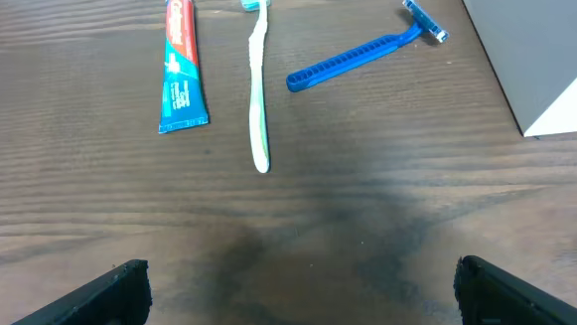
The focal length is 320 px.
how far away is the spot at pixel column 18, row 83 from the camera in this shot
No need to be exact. 27 cm
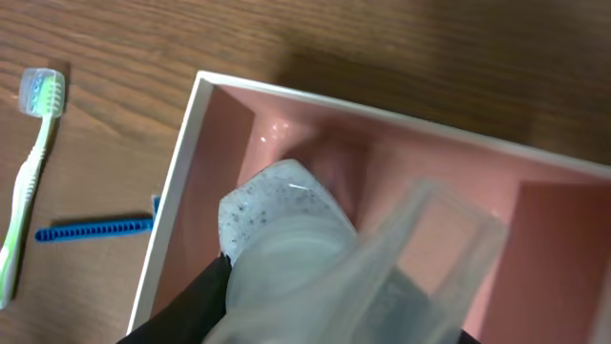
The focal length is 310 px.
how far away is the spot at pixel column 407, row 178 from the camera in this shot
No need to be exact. 21 cm
